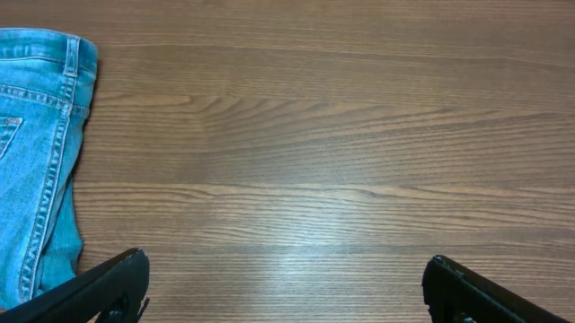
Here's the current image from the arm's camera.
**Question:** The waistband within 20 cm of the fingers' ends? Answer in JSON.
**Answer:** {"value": false}

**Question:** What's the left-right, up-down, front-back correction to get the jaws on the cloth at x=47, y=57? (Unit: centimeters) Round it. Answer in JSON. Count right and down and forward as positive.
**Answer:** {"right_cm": -27, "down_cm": -3, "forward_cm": 27}

